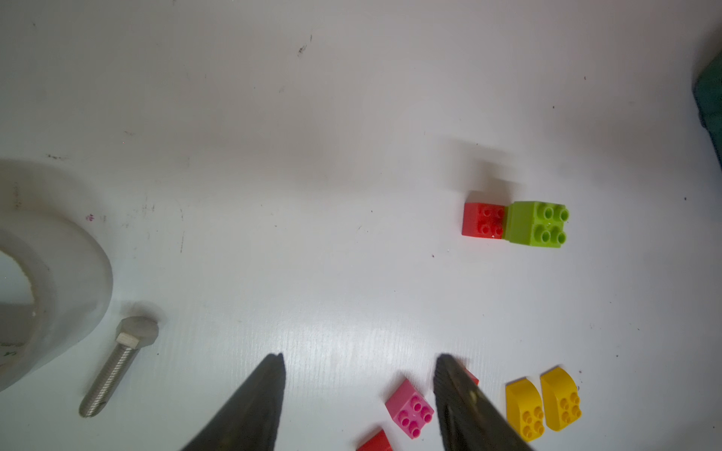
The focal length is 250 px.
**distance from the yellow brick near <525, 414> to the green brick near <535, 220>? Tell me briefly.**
Straight-line distance, the yellow brick near <525, 414> to the green brick near <535, 220>: 20 cm.

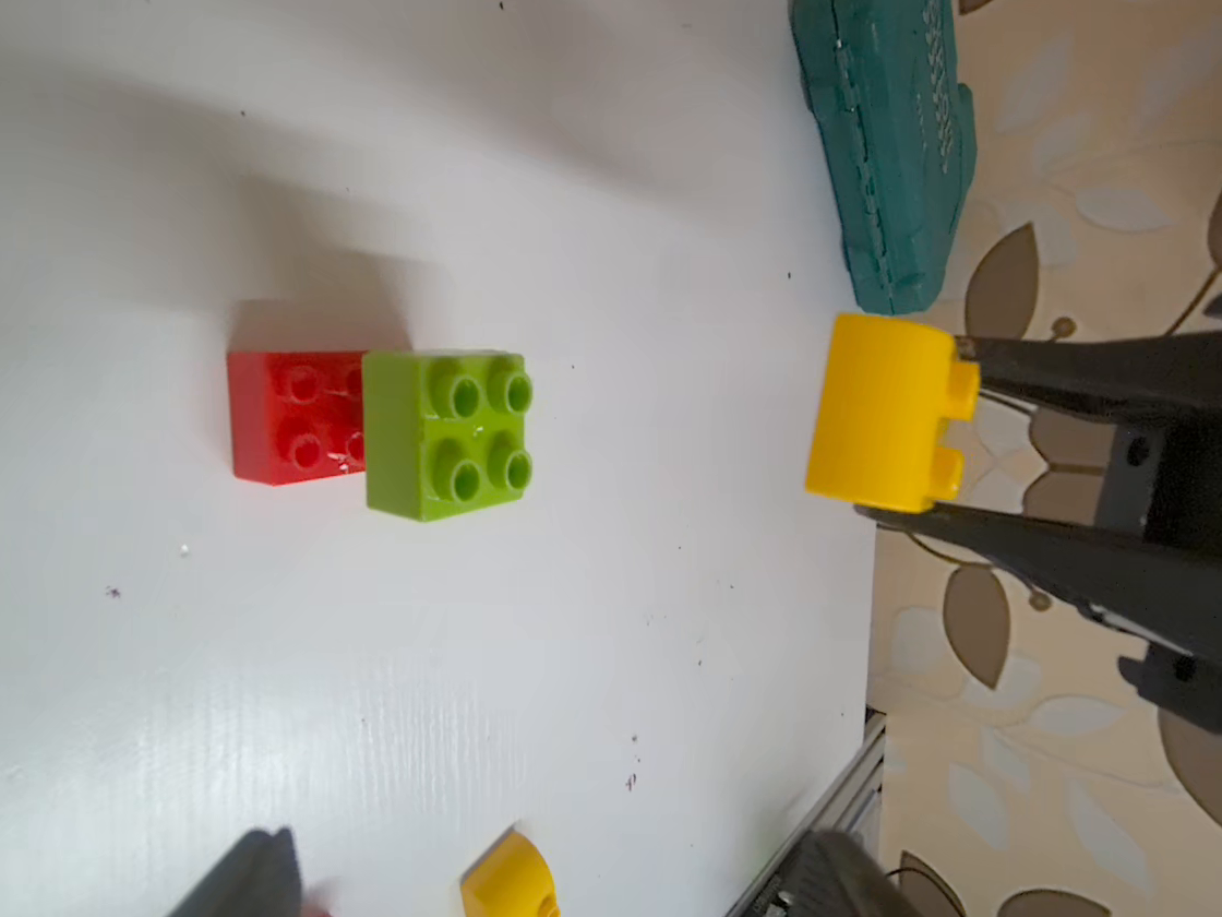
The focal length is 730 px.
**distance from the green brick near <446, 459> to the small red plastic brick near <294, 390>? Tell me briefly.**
Straight-line distance, the green brick near <446, 459> to the small red plastic brick near <294, 390>: 6 cm.

